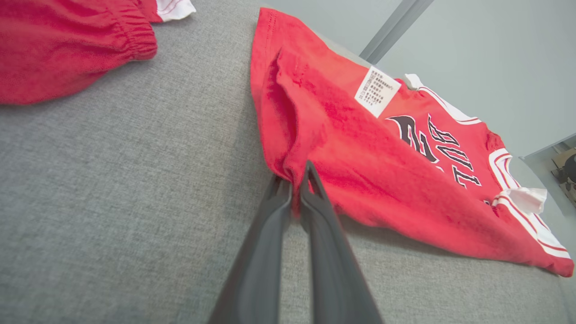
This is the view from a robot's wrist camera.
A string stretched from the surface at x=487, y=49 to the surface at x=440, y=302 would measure 775 millimetres.
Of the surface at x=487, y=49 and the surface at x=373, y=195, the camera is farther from the surface at x=487, y=49.
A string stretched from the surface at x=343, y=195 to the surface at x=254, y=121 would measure 79 millimetres.
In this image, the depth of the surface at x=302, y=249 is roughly 125 millimetres.
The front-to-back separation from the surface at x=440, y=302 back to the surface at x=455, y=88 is 571 millimetres.
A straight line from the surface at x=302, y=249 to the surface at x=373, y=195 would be 66 millimetres long.
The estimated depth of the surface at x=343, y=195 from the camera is 141 millimetres.
